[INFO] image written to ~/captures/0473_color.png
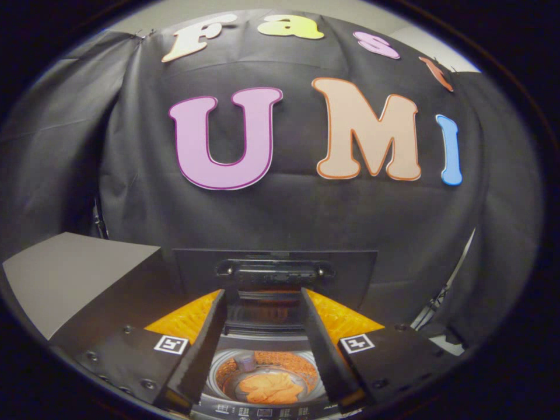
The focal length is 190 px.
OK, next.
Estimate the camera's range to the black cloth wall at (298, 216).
0.468 m

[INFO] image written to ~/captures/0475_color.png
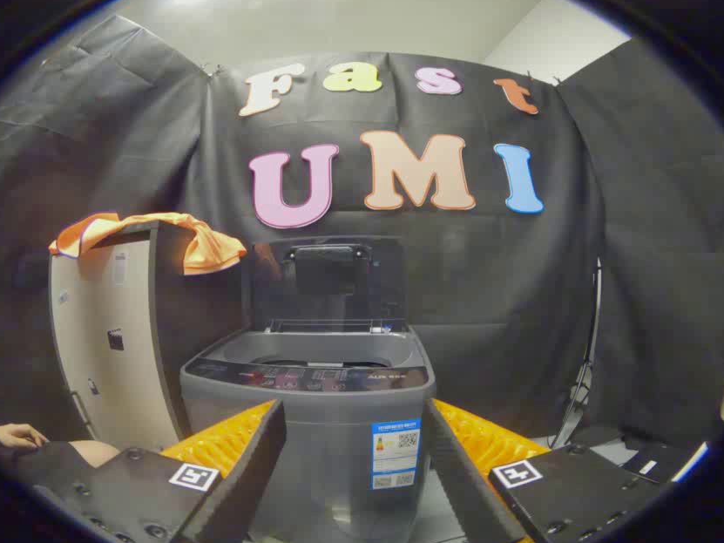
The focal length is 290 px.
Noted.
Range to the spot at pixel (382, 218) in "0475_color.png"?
0.809 m

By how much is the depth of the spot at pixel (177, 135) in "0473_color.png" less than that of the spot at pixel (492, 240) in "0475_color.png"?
0.364 m

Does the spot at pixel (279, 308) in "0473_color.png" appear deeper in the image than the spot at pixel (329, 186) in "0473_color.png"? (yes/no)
no

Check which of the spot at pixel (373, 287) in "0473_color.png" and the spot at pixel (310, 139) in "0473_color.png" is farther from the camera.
the spot at pixel (373, 287) in "0473_color.png"

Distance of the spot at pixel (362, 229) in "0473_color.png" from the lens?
0.476 m

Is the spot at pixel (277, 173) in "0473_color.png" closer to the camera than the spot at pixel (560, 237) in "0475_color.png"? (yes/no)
yes

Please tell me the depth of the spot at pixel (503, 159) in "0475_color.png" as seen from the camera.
0.792 m

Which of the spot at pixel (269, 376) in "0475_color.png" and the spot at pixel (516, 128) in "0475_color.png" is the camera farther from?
the spot at pixel (516, 128) in "0475_color.png"

